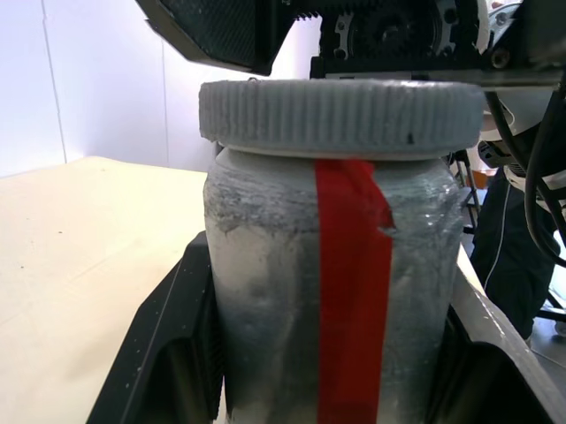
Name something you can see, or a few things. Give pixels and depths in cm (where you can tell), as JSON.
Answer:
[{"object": "jar", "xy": [265, 292], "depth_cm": 5.9}, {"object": "lid", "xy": [340, 114]}]

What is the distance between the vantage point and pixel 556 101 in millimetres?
182

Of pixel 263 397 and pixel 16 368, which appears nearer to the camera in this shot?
pixel 263 397

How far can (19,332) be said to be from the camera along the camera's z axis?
0.264 meters

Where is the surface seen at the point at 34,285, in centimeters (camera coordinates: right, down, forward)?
(-22.9, 6.9, 32.1)

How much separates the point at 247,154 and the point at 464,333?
49 mm

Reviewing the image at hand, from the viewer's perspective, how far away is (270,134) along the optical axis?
0.057 meters

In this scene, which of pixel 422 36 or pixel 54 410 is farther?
pixel 54 410

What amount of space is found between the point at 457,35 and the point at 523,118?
0.411 feet

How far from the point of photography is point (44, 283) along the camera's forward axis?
0.324 metres

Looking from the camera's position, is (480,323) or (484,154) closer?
(480,323)

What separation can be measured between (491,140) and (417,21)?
0.146 meters

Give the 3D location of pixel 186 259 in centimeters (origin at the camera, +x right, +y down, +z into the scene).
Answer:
(-2.0, 1.0, 7.3)

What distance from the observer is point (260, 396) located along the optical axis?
0.065m

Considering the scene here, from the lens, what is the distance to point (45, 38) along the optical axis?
0.676 meters

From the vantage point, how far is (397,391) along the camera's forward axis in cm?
6.2

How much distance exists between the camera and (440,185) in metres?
0.060
